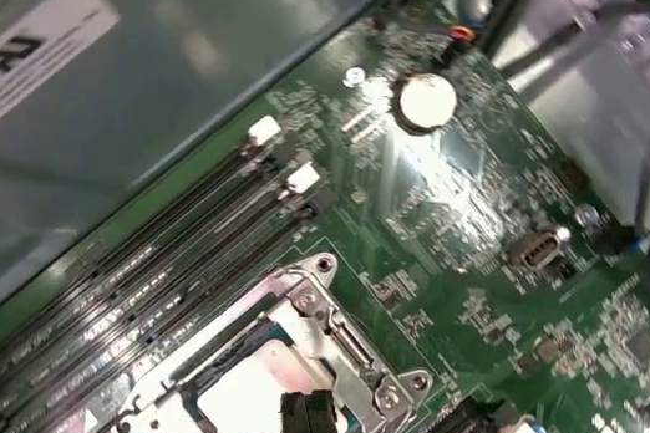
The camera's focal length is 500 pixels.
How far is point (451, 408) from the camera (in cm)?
18.1
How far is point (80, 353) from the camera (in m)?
0.177
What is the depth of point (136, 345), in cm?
17.8
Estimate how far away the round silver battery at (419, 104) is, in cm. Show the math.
True size ≈ 2.4 cm
Opposite edges: (390, 110), (457, 97)
Apparent size = sqrt((457 - 390)^2 + (110 - 97)^2) = 68 px
Depth = focal length * true size / apparent size = 500 * 2.4 / 68 = 17.6 cm
